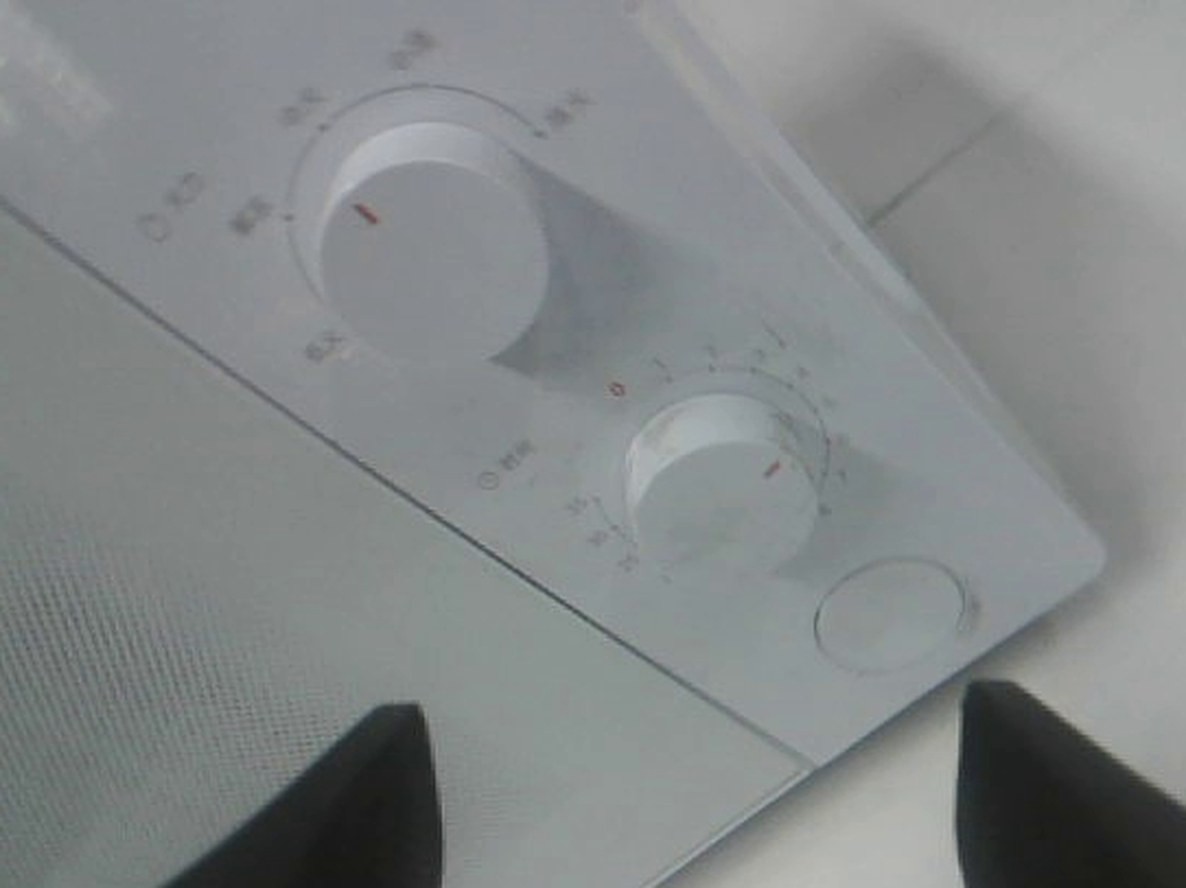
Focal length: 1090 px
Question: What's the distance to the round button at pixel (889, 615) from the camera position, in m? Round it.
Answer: 0.25

